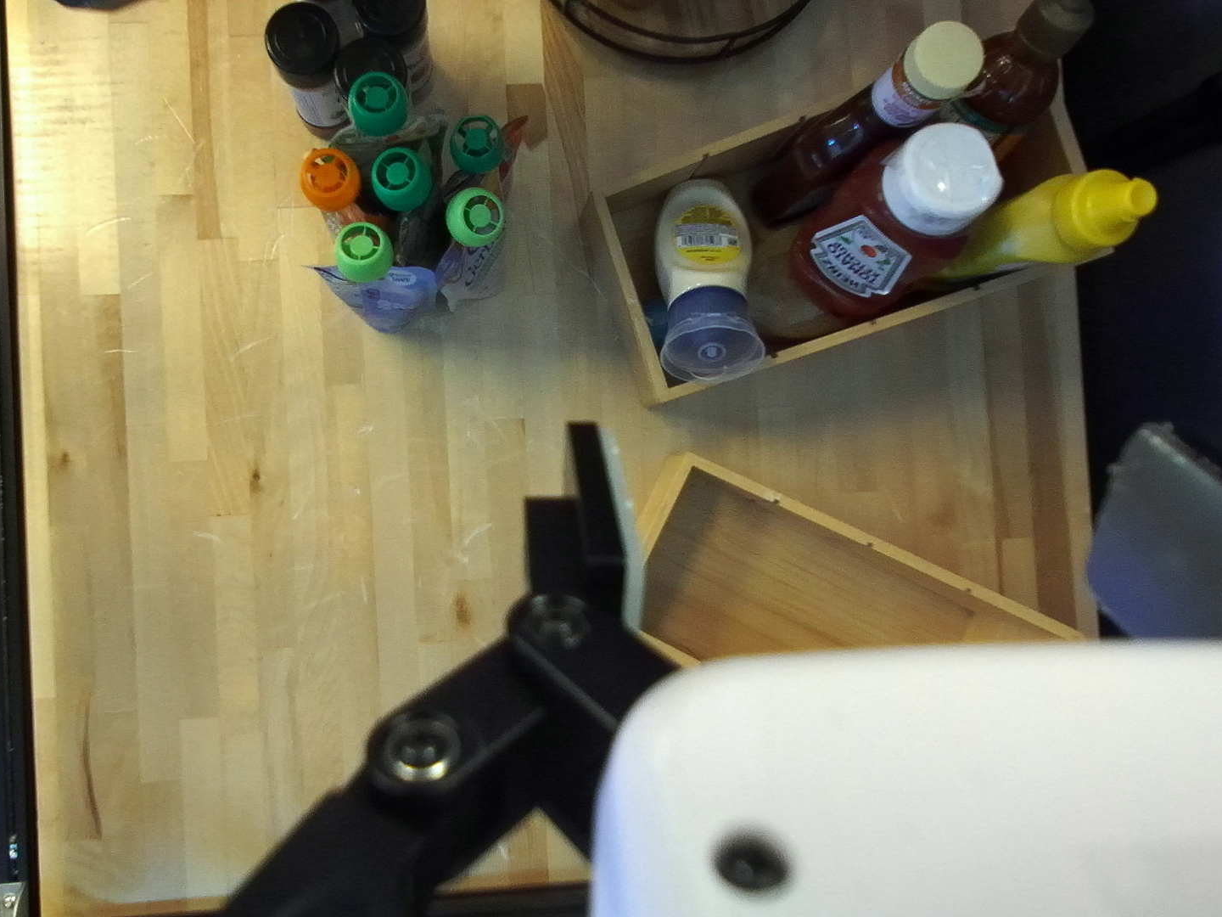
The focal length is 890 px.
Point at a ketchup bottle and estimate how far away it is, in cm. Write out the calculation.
Pixel: (883, 237)
Opposite edges: (852, 173), (945, 264)
Size in pixels = sqrt((945 - 852)^2 + (264 - 173)^2) = 130 px
Actual size: about 7.2 cm
Depth = focal length * actual size / size in pixels = 890 * 7.2 / 130 = 49.3 cm
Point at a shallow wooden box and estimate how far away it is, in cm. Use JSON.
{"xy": [776, 581], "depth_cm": 63.4}
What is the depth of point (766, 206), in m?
0.615
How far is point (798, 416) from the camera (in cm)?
64.5
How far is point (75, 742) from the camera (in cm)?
62.2
